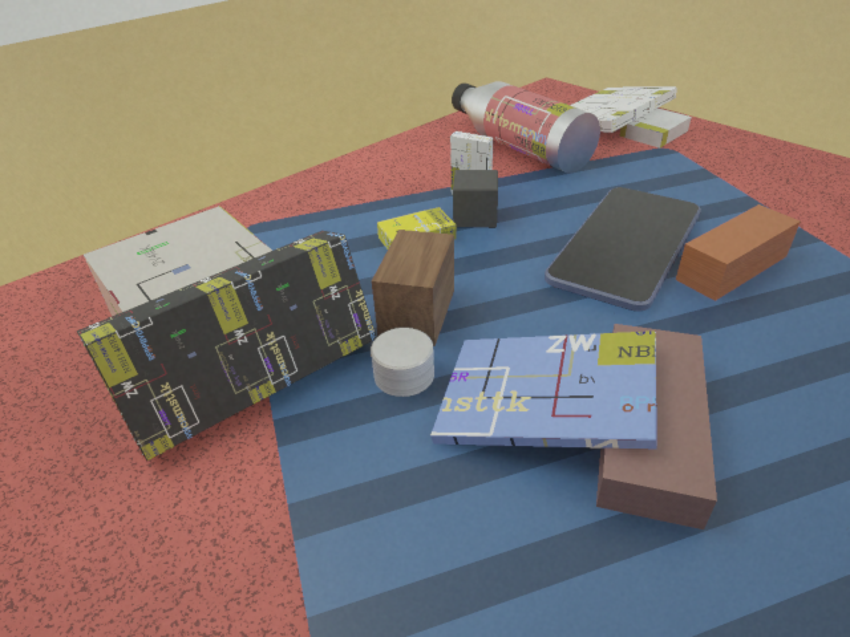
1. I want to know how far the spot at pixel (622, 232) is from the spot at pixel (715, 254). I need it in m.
0.082
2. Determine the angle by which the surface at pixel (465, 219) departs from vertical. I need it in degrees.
2
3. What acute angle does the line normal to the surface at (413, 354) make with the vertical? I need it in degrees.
0
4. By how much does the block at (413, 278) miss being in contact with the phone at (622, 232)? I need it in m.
0.066
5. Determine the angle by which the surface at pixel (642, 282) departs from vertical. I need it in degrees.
90
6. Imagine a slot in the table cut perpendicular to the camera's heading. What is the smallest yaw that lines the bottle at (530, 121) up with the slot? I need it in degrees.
53
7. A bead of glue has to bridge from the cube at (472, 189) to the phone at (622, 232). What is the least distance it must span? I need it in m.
0.062
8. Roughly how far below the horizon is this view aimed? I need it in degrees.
39
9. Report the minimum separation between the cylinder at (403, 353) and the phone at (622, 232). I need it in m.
0.117
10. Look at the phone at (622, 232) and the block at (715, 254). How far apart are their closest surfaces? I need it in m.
0.006
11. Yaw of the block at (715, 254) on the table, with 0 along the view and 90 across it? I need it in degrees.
56
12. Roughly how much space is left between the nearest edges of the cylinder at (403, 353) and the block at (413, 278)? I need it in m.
0.012
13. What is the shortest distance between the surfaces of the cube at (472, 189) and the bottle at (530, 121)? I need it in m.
0.075
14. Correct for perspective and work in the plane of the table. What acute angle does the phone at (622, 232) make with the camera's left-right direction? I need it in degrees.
58
